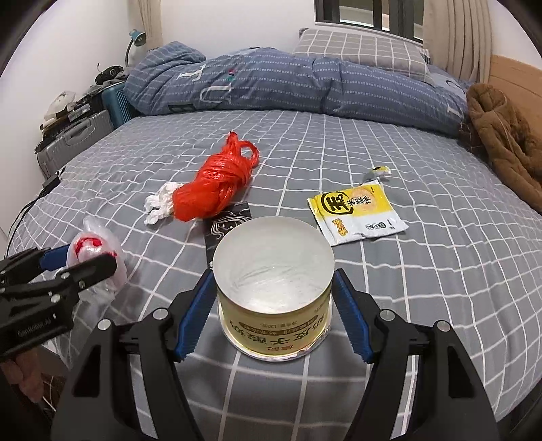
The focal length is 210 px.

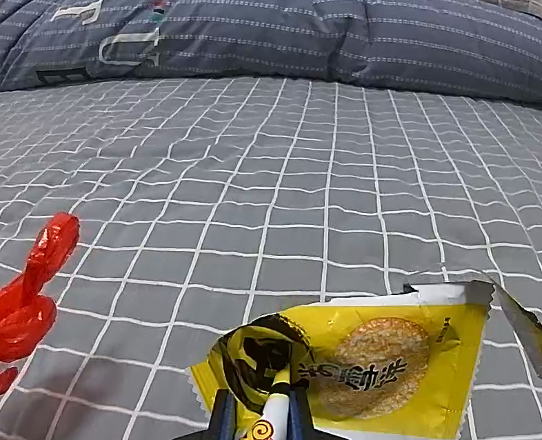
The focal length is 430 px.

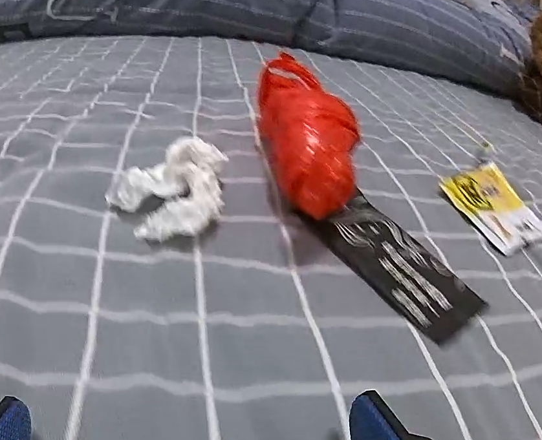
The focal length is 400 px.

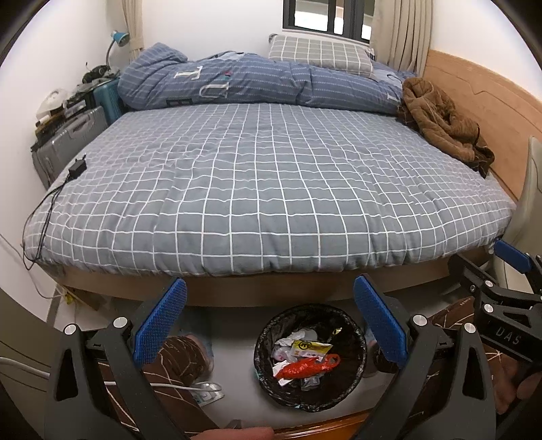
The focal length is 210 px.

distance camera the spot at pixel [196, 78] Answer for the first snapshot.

66.7 cm

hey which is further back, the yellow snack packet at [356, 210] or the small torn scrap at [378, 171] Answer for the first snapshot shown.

the small torn scrap

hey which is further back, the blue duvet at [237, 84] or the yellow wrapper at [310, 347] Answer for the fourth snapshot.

the blue duvet

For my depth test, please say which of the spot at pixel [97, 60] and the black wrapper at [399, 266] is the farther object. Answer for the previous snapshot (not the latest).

the spot at pixel [97, 60]

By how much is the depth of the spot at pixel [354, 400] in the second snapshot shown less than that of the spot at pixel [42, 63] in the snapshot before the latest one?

38.9 cm

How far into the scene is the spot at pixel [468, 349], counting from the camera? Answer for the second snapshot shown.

11.5 cm

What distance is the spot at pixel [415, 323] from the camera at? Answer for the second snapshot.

11.1 cm

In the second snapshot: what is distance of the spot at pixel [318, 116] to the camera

62.7 cm

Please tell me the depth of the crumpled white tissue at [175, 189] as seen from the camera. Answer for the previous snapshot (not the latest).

21.1 cm

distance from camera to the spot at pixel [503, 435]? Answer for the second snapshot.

19.3 cm

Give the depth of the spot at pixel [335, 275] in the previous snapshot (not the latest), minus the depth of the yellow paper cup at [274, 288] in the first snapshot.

10.5 cm

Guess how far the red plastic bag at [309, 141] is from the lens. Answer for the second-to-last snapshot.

20.0 cm

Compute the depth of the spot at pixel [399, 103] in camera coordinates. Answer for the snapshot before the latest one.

53.9 cm

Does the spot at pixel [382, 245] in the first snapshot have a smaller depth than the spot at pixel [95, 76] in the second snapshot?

yes

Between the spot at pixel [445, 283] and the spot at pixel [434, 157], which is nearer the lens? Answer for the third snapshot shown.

the spot at pixel [445, 283]

